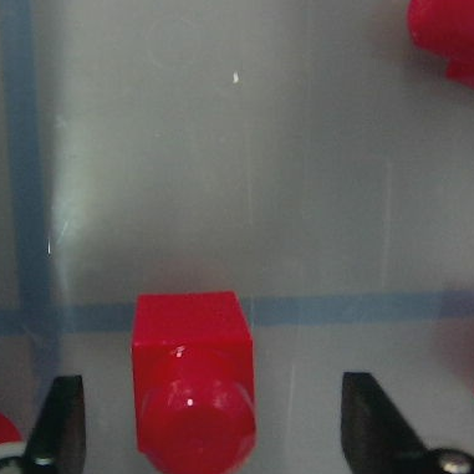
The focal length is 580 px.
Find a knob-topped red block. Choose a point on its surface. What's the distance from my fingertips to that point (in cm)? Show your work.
Where the fingertips would meet: at (210, 398), depth ≈ 16.0 cm
Knob-topped red block: at (192, 337), depth ≈ 14.9 cm
Forward = object depth - fingertip depth = 14.9 - 16.0 = -1.1 cm
Right of the fingertips ≈ -0.6 cm
Down from the fingertips ≈ -2.0 cm
Straight-line distance = sqrt(forward^2 + right^2 + down^2) = sqrt((-1.1)^2 + (-0.6)^2 + (-2.0)^2) = 2.4 cm
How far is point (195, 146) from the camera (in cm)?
18.1
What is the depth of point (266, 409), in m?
0.194
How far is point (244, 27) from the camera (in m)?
0.176
